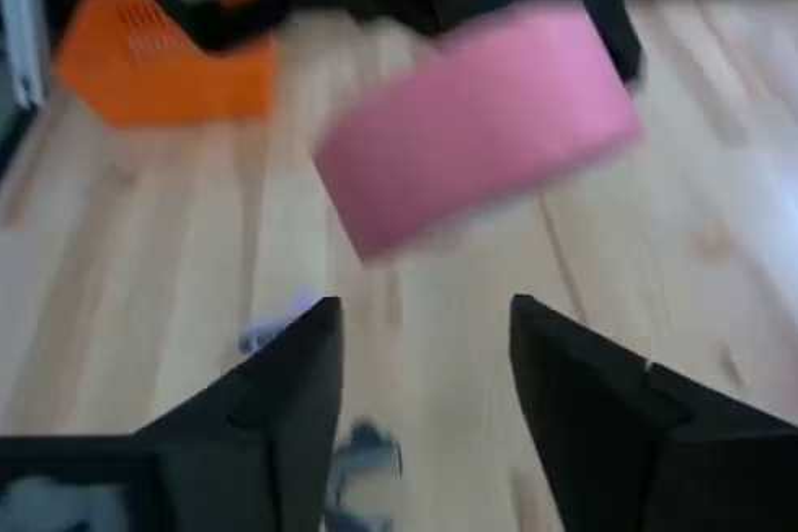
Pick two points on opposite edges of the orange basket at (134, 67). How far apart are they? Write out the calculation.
True size ≈ 15.8 cm
Edge pixels: (68, 34), (272, 113)
Apparent size = √((272 − 68)² + (113 − 34)²) = 219 px
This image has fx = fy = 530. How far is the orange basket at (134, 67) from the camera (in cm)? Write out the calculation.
Depth = focal length × true size ÷ apparent size = 530 × 15.8 ÷ 219 = 38.2 cm
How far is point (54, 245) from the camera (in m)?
0.341
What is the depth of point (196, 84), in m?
0.378
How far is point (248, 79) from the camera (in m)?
0.380
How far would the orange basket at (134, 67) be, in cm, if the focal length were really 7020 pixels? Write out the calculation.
Depth = focal length × true size ÷ apparent size = 7020 × 15.8 ÷ 219 = 506.5 cm
